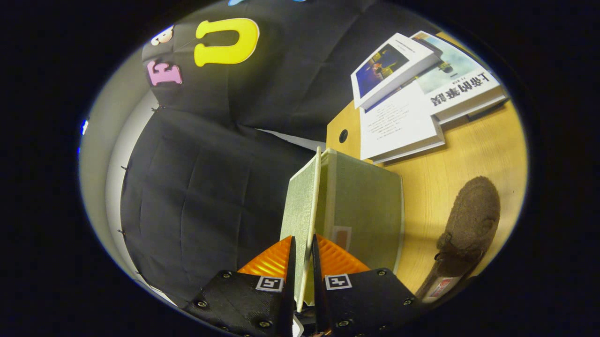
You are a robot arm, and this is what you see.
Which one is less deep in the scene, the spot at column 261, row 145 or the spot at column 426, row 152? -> spot at column 426, row 152
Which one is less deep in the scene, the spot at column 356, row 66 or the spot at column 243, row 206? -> spot at column 356, row 66
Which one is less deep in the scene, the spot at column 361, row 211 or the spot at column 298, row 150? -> spot at column 361, row 211
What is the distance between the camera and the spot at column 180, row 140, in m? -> 0.758
